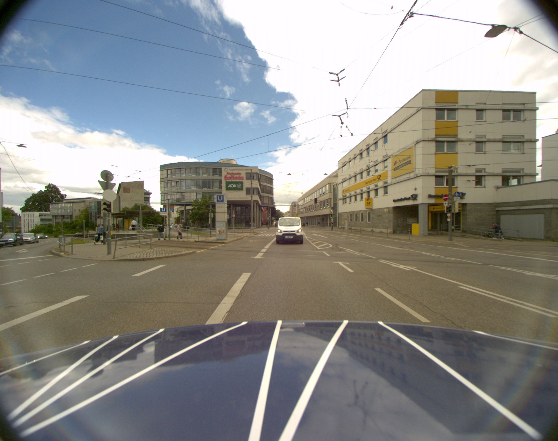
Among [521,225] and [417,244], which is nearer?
[417,244]

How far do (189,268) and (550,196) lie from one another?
28093mm

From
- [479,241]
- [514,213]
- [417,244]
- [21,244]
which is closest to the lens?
[417,244]

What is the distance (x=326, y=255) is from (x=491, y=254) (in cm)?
846

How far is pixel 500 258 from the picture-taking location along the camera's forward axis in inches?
348

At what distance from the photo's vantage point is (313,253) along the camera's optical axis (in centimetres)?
1026

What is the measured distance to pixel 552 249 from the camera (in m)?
12.7

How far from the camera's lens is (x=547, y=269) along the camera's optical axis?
6.97 m

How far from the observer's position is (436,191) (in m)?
20.0

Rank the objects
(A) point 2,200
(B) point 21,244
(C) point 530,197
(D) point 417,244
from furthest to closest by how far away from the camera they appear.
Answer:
(A) point 2,200 > (B) point 21,244 > (C) point 530,197 > (D) point 417,244

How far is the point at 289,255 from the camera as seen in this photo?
370 inches

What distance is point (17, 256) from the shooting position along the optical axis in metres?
12.1

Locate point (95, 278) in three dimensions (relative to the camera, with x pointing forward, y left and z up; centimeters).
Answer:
(617, 583, -177)

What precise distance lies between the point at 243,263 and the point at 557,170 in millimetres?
49776

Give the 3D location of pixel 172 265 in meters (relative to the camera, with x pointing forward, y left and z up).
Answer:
(7.82, 4.30, -1.70)

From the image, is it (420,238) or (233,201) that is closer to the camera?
(420,238)

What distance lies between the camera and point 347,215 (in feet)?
130

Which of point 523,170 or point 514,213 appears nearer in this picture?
point 514,213

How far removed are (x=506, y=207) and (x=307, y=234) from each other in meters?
20.2

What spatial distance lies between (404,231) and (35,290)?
97.6 ft

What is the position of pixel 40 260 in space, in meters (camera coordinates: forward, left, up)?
(10.21, 12.48, -1.95)

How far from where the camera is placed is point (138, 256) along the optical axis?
9275mm

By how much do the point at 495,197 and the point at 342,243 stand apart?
18.9 metres
